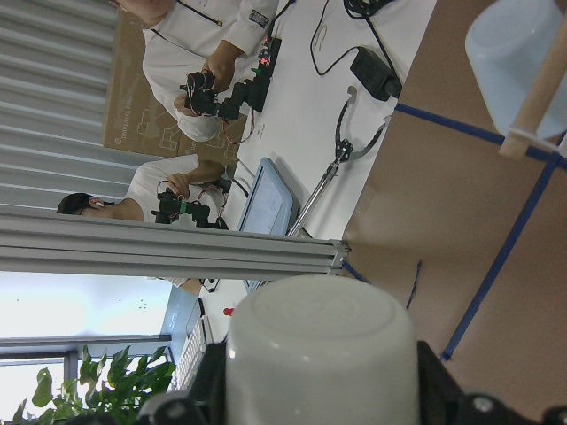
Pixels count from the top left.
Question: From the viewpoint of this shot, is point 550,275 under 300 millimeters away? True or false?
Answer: false

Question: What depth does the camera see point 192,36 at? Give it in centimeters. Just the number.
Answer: 135.8

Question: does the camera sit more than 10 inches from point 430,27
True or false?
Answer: true

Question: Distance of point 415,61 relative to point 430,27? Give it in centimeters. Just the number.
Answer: 4.4

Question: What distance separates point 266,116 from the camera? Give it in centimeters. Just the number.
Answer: 111.4

